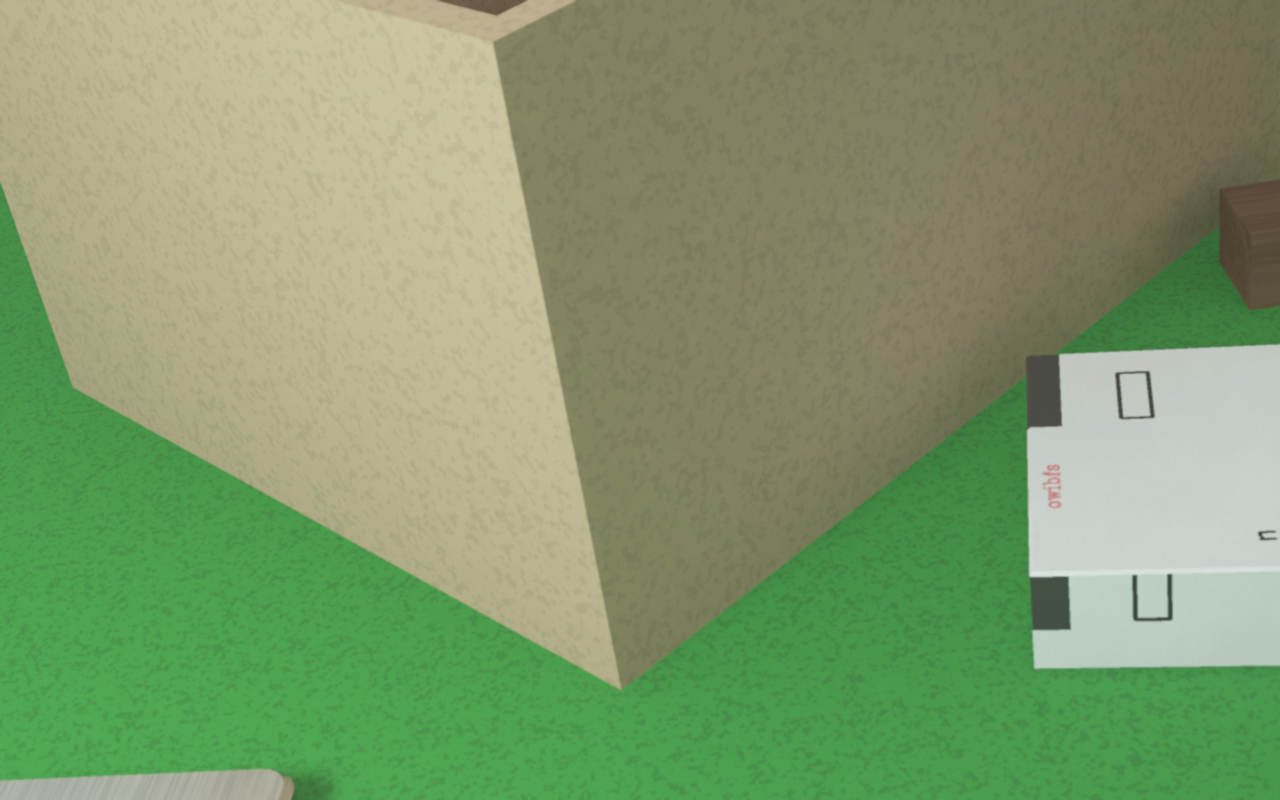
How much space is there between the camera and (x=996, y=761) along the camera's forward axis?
44.5cm

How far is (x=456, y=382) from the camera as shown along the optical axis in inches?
18.53

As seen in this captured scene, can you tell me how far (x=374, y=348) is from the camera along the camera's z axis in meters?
0.492

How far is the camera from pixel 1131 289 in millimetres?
605

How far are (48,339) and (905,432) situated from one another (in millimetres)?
314

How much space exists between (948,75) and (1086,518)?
0.120 metres

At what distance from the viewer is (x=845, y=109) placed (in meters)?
0.481

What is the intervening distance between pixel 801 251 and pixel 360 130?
112 mm

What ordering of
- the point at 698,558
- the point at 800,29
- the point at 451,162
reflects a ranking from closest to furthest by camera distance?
the point at 451,162 → the point at 800,29 → the point at 698,558

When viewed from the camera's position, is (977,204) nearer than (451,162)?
No

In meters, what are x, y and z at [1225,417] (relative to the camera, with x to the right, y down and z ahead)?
(0.146, 0.004, 0.494)

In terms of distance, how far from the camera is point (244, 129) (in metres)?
0.486

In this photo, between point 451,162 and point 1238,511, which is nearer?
point 451,162

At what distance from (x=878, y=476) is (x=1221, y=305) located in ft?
0.433

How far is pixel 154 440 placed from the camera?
61.8cm

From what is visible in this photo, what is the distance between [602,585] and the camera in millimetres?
468

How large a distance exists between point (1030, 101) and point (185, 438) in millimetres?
271

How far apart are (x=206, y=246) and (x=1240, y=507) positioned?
27.4 cm

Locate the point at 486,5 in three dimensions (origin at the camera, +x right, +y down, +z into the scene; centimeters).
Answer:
(-5.6, -14.3, 71.9)

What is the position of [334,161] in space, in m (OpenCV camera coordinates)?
(-0.071, -0.056, 0.462)

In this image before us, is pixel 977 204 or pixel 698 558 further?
pixel 977 204

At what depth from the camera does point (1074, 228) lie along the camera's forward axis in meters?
0.571

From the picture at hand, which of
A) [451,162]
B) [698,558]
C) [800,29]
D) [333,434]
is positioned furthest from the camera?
[333,434]
